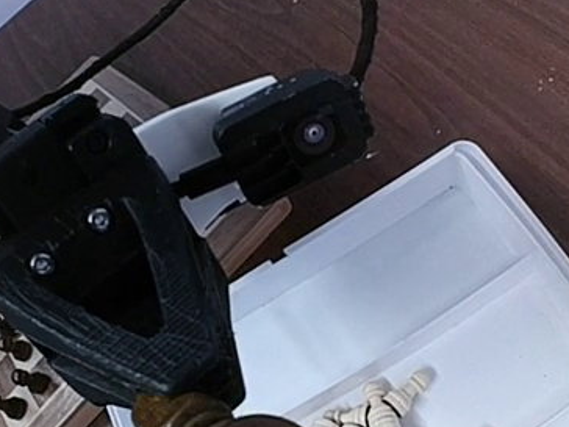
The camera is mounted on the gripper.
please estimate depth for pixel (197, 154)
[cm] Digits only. 18.9
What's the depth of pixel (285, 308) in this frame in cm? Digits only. 33.7
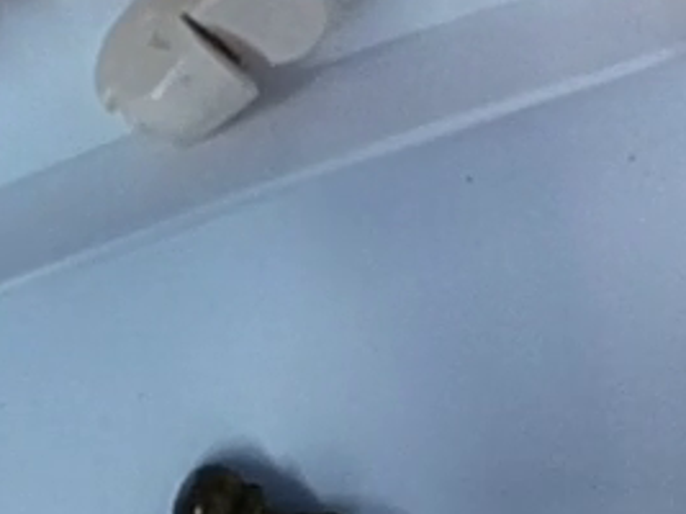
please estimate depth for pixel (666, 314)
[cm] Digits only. 11.9
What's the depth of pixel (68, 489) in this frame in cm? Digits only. 11.7
